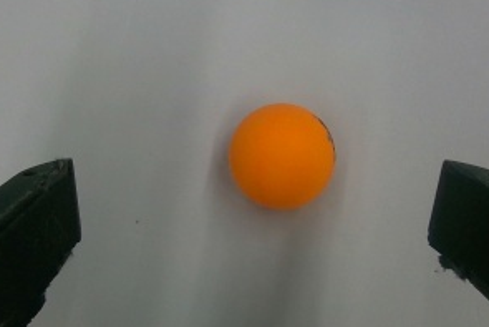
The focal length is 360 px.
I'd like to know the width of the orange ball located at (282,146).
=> 38 mm
